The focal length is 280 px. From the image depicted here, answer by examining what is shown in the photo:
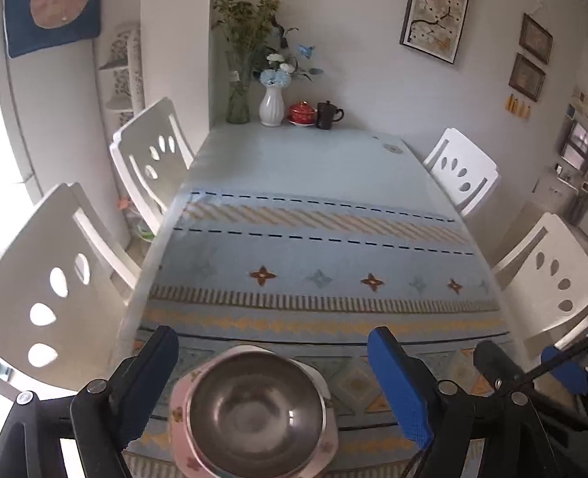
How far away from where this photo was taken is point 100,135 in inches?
38.36

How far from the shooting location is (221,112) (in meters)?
0.966

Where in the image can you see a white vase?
(271, 104)

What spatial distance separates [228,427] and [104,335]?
34.8 centimetres

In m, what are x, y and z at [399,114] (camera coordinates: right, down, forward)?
(0.465, -0.537, 1.066)

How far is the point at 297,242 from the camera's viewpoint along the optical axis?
542mm

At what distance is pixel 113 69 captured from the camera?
67.8 centimetres

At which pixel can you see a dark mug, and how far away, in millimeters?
[326,115], 1011 millimeters

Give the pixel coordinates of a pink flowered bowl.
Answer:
(183, 424)

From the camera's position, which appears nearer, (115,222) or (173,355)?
(173,355)

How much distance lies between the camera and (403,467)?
257 millimetres

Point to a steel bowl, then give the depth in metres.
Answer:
(256, 414), 0.221 metres

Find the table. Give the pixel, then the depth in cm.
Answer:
[301, 156], 82.9 cm

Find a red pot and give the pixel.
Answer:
(303, 111)

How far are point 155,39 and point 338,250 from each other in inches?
34.29

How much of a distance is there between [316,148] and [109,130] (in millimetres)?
930

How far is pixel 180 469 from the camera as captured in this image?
195 mm

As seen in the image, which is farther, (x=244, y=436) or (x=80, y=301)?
(x=80, y=301)

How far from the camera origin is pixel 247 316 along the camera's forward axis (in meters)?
0.409

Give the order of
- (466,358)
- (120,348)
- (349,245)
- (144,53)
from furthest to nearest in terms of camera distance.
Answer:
(144,53) > (349,245) > (466,358) > (120,348)

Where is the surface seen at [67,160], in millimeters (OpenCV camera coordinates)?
(-860, -322, 787)

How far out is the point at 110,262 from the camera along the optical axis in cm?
47.1

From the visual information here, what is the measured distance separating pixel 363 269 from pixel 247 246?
22.1cm
